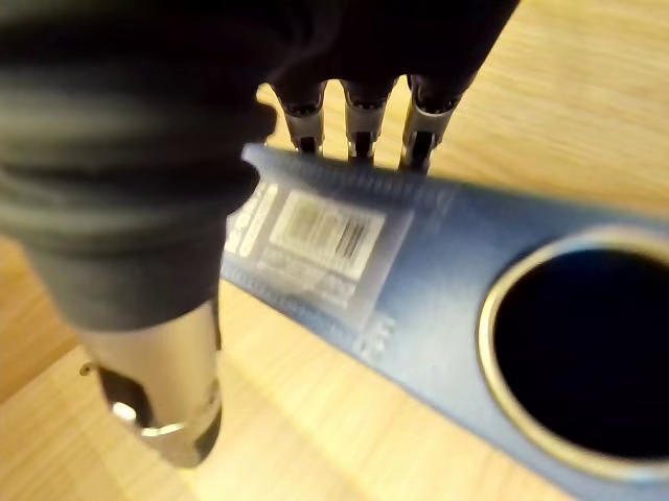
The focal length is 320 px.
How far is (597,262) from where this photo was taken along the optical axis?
74 millimetres

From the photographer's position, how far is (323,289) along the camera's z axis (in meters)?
0.112

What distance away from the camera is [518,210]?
3.41 inches

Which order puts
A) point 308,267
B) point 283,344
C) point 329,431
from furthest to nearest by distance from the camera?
1. point 283,344
2. point 329,431
3. point 308,267

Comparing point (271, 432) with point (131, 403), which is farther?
point (271, 432)

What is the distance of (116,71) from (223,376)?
0.321 m

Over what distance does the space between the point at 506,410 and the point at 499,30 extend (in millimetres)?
85

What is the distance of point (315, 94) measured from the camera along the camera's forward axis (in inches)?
4.32

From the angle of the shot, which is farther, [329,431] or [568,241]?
[329,431]

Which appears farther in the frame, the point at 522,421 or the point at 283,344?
the point at 283,344

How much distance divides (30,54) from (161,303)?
0.042m

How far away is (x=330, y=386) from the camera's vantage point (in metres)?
0.287

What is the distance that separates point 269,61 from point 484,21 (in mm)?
44

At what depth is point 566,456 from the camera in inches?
2.73

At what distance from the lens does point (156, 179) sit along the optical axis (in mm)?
44

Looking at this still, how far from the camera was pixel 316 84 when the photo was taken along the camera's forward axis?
0.094 m

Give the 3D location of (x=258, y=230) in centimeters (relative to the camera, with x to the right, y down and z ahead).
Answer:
(-2.8, -1.3, 13.2)

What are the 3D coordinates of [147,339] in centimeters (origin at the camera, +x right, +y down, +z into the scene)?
(-3.7, 1.7, 6.7)

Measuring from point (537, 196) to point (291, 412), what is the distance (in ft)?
0.878

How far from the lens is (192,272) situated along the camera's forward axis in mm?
61

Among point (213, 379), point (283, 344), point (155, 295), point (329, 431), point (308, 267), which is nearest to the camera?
point (155, 295)

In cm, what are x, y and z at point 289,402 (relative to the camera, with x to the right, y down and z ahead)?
(-3.3, 12.9, 29.0)

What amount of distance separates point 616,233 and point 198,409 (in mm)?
112
